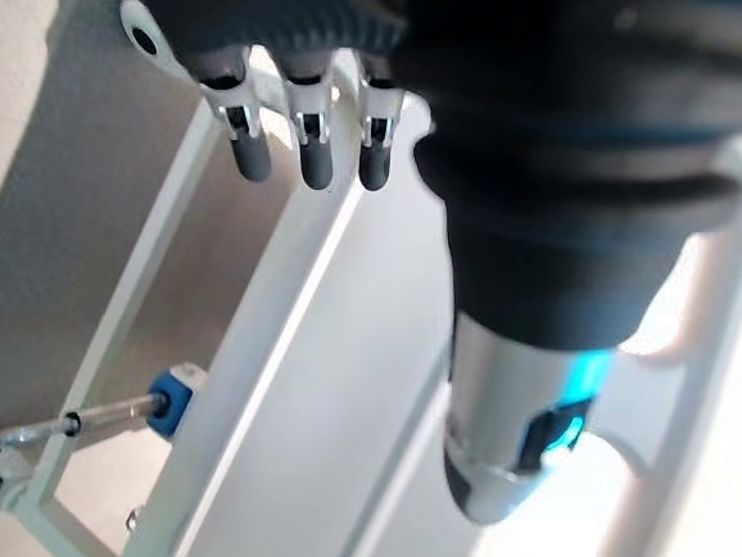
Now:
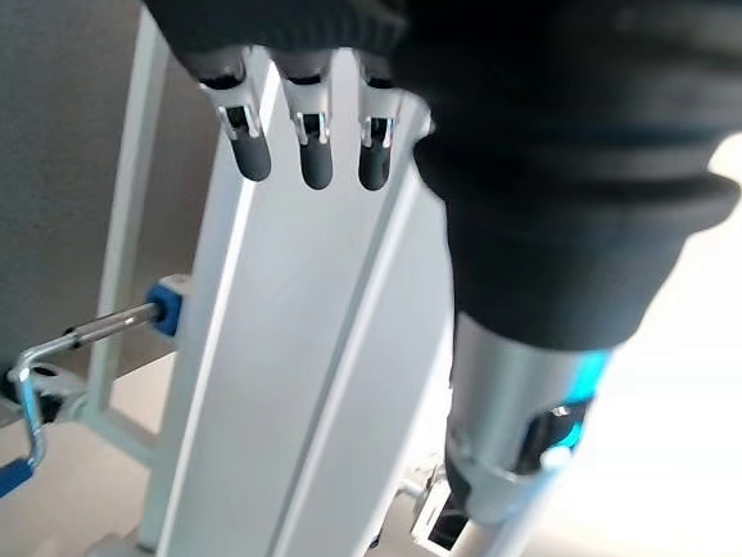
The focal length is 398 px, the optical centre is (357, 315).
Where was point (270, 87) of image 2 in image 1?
[349, 206]
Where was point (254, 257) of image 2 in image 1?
[300, 368]
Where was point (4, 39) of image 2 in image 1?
[55, 100]
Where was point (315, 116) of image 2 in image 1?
on the gripper
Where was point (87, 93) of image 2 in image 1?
[123, 163]
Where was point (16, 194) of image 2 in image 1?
[19, 248]
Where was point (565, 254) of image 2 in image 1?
on the gripper
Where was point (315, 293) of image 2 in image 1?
[365, 419]
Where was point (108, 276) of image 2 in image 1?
[96, 347]
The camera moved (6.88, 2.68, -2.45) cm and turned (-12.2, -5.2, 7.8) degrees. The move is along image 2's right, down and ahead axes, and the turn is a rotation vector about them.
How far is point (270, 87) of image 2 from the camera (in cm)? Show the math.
Match in image 1: (349, 206)
Lens distortion: small
With the camera's turn undone = (349, 206) rotated by (12.2, 5.2, -7.8) degrees = (364, 108)
Disparity in x = 364 − 270 = 94 px
Pixels from centre = 364 − 357 = 7 px
Depth = (focal length × move right − pixels from centre × move ahead) / disparity = (398 × 6.88 − 7 × (-2.45)) / 94 = (2738.24 − (-17.15)) / 94 = 2755.39 / 94 = 29.3 cm
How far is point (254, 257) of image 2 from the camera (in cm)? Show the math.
Match in image 1: (300, 368)
Lens distortion: small
With the camera's turn undone = (300, 368) rotated by (12.2, 5.2, -7.8) degrees = (339, 288)
Disparity in x = 339 − 254 = 85 px
Pixels from centre = 339 − 357 = -18 px
Depth = (focal length × move right − pixels from centre × move ahead) / disparity = (398 × 6.88 − (-18) × (-2.45)) / 85 = (2738.24 − 44.1) / 85 = 2694.14 / 85 = 31.7 cm
